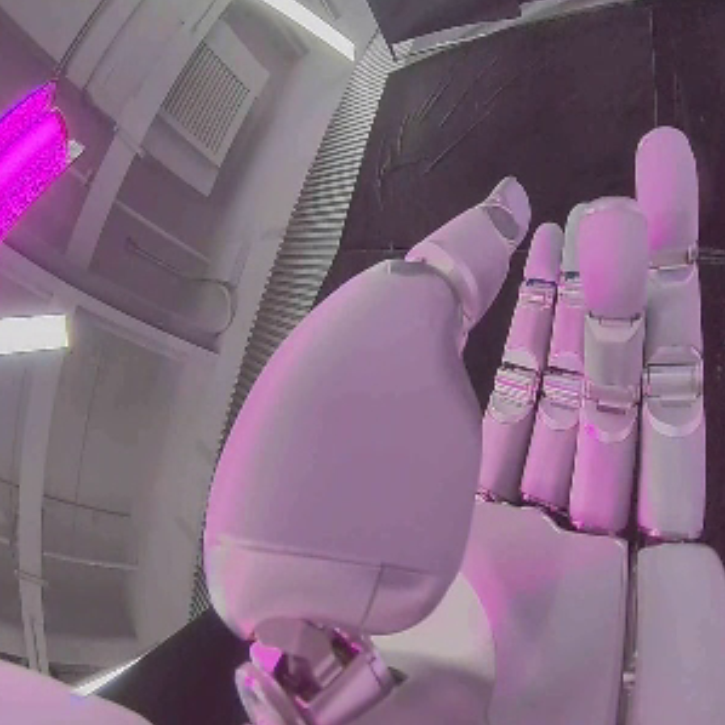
Depth estimate for the surface at (x=425, y=107), please. Measure in metres. Just the number.
1.05
I want to know how far the surface at (x=406, y=185) is from the camera. Measure in metres. Just the number.
1.01
From the camera's point of view, is the surface at (x=604, y=3) or the surface at (x=202, y=197) farther away?
surface at (x=202, y=197)
I need to know: is the surface at (x=275, y=335) over 2 m from the camera? Yes or no?
No
Range to the surface at (x=180, y=301), in metres? Just the number.
1.74
What's the camera depth reading for the surface at (x=236, y=204), in metres? Just the number.
1.79
